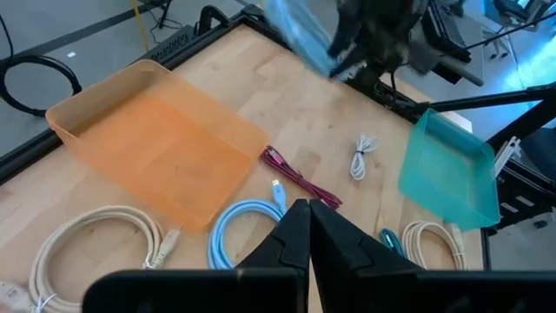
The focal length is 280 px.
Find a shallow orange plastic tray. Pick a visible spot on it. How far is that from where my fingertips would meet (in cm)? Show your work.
Where the fingertips would meet: at (306, 208), depth ≈ 11.0 cm
Shallow orange plastic tray: at (143, 126), depth ≈ 47.0 cm
Ahead = object depth - fingertip depth = 47.0 - 11.0 = 36.0 cm
Right of the fingertips ≈ -23.9 cm
Down from the fingertips ≈ -7.4 cm
Distance = sqrt(ahead^2 + right^2 + down^2) = sqrt(36.0^2 + (-23.9)^2 + (-7.4)^2) = 43.8 cm
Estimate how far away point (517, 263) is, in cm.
168.7
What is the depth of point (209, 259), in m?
0.376
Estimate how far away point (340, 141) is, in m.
0.612
